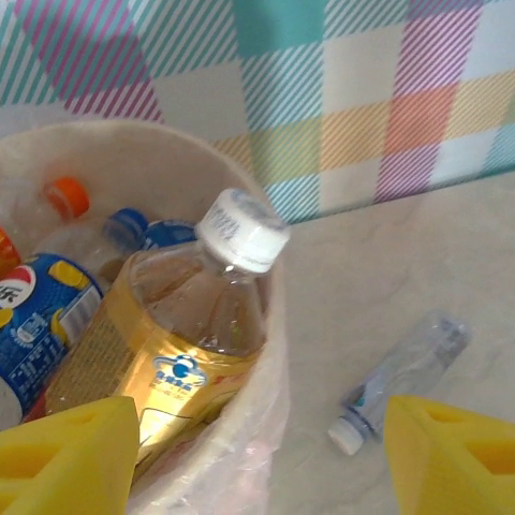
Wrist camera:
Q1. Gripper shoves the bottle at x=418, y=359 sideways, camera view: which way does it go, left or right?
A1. right

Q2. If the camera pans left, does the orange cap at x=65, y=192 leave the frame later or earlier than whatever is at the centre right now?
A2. later

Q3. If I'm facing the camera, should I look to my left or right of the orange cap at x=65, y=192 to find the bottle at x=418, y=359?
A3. left

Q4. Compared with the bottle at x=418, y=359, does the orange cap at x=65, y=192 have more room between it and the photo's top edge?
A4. no

